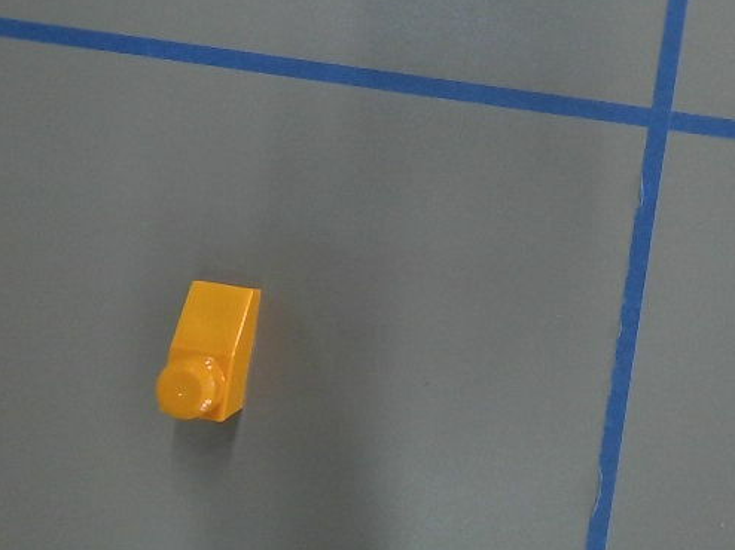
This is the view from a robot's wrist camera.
Question: depth from camera for point (31, 213)
Answer: approximately 36.8 centimetres

Question: depth from camera for point (680, 86)
Answer: approximately 35.3 centimetres

Question: depth from camera for point (377, 529)
Answer: approximately 35.7 centimetres

Question: depth from camera for point (387, 104)
Answer: approximately 36.0 centimetres

Question: depth from camera for point (597, 155)
Answer: approximately 35.5 centimetres

Question: depth from camera for point (731, 492)
Answer: approximately 34.9 centimetres

Question: Give the depth of point (46, 283) relative to the camera.
Answer: approximately 36.7 centimetres

